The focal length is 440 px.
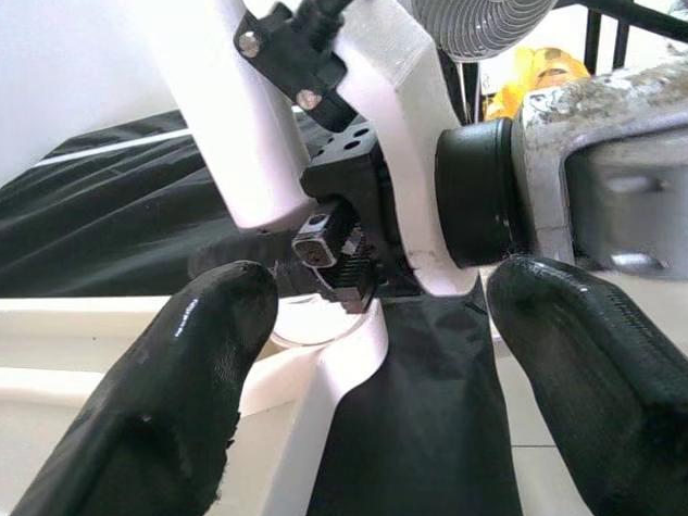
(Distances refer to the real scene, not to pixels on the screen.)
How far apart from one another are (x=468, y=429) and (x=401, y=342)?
57 mm

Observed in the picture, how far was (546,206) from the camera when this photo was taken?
107 millimetres

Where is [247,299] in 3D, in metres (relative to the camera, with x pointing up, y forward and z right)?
(-0.008, 0.088, -0.019)

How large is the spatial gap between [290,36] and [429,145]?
0.148 feet

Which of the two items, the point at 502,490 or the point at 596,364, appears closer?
the point at 596,364

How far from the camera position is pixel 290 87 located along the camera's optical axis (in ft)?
0.382

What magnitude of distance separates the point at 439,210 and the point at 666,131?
5.2 cm

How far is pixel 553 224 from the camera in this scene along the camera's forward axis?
4.27 inches

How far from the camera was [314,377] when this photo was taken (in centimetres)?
19.3

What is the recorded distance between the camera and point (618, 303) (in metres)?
0.067

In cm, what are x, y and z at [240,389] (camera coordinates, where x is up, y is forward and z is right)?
(-2.5, 8.4, -1.9)

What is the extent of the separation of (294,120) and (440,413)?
134 mm

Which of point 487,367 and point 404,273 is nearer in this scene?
point 404,273

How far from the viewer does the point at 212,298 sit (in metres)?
0.078

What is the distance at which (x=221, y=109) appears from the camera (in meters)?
0.134

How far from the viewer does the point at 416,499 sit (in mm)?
166

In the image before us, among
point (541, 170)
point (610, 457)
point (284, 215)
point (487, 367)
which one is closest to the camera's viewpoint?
point (610, 457)

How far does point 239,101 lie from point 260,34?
0.091 ft

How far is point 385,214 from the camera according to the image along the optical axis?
127 mm

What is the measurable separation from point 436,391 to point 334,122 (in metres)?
0.130

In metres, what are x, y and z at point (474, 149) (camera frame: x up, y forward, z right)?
(0.029, 0.116, 0.035)

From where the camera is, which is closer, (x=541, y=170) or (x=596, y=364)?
(x=596, y=364)

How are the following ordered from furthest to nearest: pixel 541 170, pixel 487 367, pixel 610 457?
pixel 487 367
pixel 541 170
pixel 610 457
